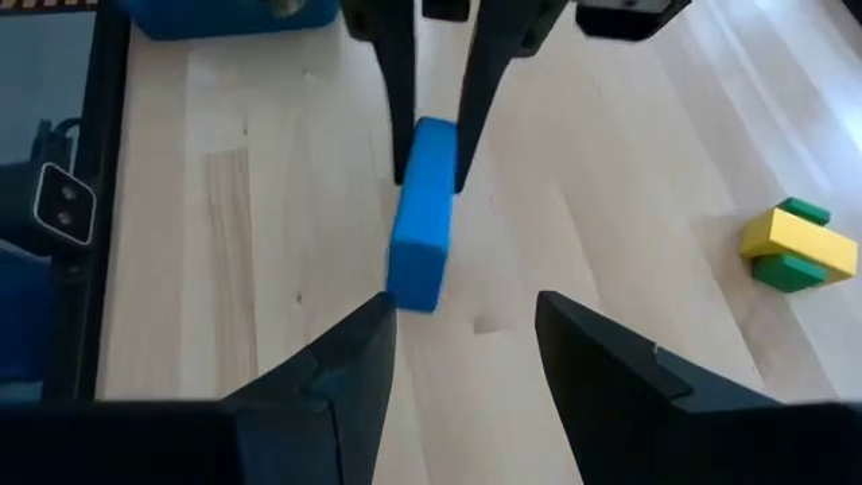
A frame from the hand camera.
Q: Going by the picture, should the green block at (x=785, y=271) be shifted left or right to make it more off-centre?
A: right
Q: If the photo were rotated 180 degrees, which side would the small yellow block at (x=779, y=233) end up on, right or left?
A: left
